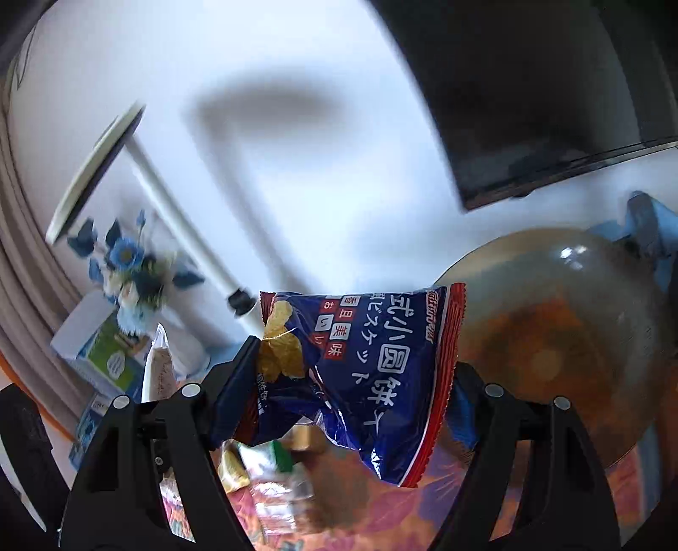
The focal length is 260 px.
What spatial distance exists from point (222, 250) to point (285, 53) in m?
0.28

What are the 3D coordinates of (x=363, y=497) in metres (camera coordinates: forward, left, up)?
(0.160, -0.019, -0.186)

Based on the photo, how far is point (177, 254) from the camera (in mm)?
367

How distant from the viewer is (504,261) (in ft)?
0.72

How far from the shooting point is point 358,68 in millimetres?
203

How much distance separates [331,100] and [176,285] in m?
0.36

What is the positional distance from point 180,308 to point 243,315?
239mm

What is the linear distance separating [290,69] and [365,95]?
0.278ft

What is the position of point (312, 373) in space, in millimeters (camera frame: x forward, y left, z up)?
(84, 10, -33)

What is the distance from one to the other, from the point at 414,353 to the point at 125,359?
71.4cm

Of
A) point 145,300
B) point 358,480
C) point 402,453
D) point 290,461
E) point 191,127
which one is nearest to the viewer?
point 402,453

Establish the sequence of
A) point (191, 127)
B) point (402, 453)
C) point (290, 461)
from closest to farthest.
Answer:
point (402, 453)
point (290, 461)
point (191, 127)

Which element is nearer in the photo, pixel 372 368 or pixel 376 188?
pixel 372 368

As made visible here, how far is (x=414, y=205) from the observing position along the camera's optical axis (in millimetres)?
282

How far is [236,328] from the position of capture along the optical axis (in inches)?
17.85

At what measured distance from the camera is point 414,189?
10.70 inches

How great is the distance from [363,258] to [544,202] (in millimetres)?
248

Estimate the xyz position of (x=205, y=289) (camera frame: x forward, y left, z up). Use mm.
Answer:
(408, 231, -26)

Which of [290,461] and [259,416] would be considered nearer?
[259,416]

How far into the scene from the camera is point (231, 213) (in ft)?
1.04

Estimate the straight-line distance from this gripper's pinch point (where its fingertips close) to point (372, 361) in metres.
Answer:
0.05

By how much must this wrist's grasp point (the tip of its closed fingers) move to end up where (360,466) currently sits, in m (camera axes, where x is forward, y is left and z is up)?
(0.058, -0.016, -0.133)

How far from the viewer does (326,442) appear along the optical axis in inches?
8.80

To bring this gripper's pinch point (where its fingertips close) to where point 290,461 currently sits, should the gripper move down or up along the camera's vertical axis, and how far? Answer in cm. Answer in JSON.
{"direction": "down", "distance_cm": 14.3}

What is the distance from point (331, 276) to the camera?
0.35 metres

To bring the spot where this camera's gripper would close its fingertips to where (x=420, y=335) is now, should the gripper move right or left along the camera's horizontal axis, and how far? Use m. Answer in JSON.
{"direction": "right", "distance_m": 0.025}

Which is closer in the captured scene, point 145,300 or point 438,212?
point 438,212
